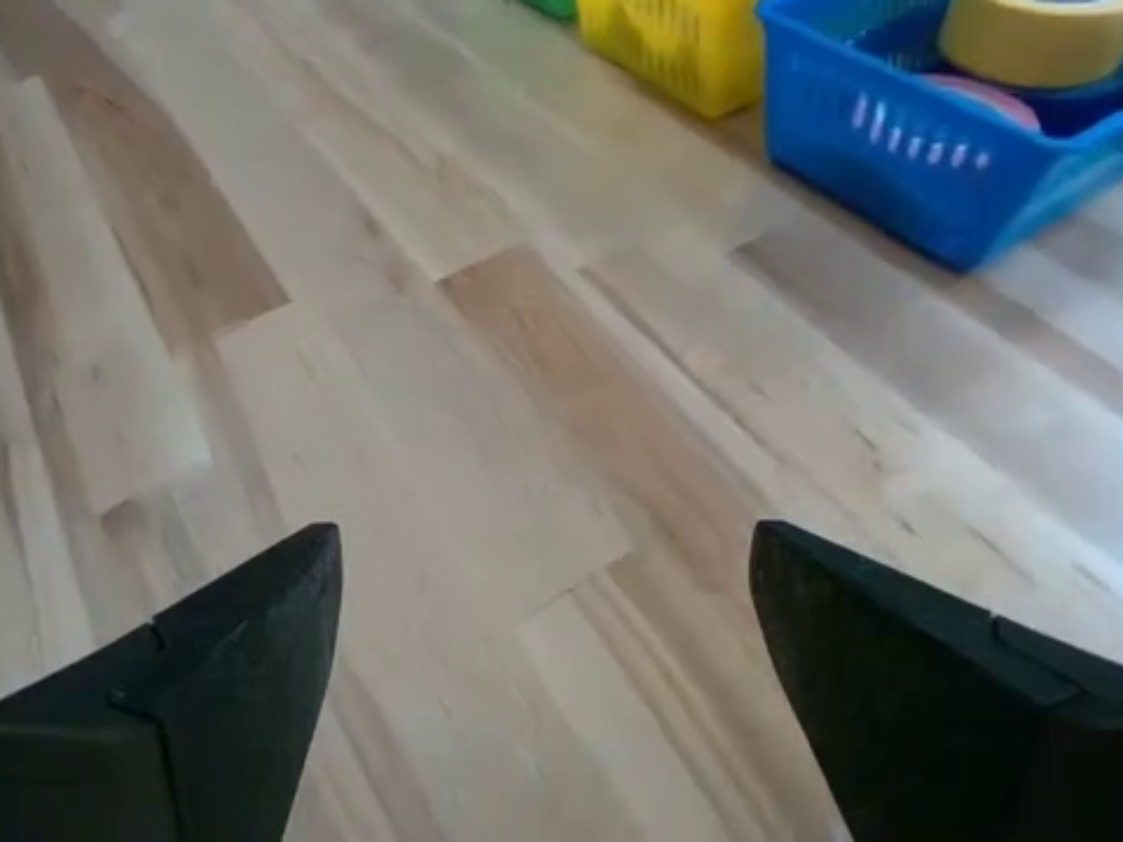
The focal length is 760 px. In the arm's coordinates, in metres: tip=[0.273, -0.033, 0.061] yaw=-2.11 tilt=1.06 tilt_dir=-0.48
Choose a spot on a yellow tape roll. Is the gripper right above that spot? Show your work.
Yellow tape roll: pixel (1021, 43)
Where the gripper would land: (570, 722)
Error right in the picture ~ 0.171 m
Error up in the picture ~ 0.212 m
Picture right, in the arm's axes = (cos(yaw), sin(yaw)) = (cos(-2.11), sin(-2.11)) = (-0.513, -0.858)
Picture up, in the arm's axes = (-sin(yaw), cos(yaw)) = (0.858, -0.513)
Move = error right * picture right + error up * picture up = 0.171 * (-0.513, -0.858) + 0.212 * (0.858, -0.513) = (0.094, -0.255) m
Goal = tip + move = (0.273, -0.033) + (0.094, -0.255) = (0.367, -0.288) m
Distance to move = sqrt(0.094**2 + (-0.255)**2) = 0.272 m
Lined up (within 0.02 m)? 0.272 >= 0.02, so no
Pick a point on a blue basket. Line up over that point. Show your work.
Blue basket: pixel (948, 174)
Where the gripper would land: (570, 722)
Error right in the picture ~ 0.125 m
Error up in the picture ~ 0.148 m
Picture right, in the arm's axes = (cos(yaw), sin(yaw)) = (cos(-2.11), sin(-2.11)) = (-0.513, -0.858)
Picture up, in the arm's axes = (-sin(yaw), cos(yaw)) = (0.858, -0.513)
Move = error right * picture right + error up * picture up = 0.125 * (-0.513, -0.858) + 0.148 * (0.858, -0.513) = (0.063, -0.183) m
Goal = tip + move = (0.273, -0.033) + (0.063, -0.183) = (0.336, -0.216) m
Distance to move = sqrt(0.063**2 + (-0.183)**2) = 0.194 m
Lined up already (within 0.02 m)? 0.194 >= 0.02, so no
